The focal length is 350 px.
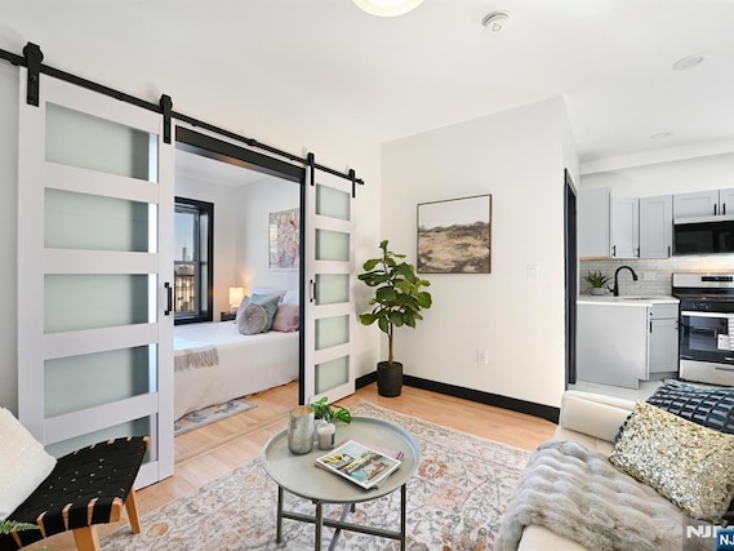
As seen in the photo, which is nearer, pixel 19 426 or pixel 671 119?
pixel 19 426

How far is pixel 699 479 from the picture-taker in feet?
3.98

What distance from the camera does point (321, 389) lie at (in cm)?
324

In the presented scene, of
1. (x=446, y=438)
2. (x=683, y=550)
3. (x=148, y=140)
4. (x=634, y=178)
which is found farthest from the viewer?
(x=634, y=178)

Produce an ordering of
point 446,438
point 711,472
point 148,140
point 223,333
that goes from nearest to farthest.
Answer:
1. point 711,472
2. point 148,140
3. point 446,438
4. point 223,333

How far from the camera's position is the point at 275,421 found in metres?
2.86

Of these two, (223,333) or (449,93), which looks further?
(223,333)

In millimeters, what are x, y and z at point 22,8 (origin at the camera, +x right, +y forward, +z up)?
(-1627, 1586, 1258)

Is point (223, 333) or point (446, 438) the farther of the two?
point (223, 333)

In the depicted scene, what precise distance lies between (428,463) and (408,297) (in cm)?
150

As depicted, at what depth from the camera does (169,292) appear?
205cm

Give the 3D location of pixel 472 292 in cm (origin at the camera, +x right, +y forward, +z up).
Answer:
(101, 344, -16)

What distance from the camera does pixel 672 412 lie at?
59.6 inches

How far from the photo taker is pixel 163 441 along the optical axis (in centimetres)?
203

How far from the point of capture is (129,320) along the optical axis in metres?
1.95

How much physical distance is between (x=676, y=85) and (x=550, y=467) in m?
3.21

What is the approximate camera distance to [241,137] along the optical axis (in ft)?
8.17

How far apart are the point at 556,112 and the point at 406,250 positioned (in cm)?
181

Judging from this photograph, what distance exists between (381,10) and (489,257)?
2336mm

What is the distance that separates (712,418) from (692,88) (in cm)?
283

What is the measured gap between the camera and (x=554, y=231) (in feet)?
9.83

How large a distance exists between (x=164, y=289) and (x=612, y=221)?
484 cm

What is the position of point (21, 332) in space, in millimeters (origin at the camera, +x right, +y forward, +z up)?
(-1581, 1534, -260)
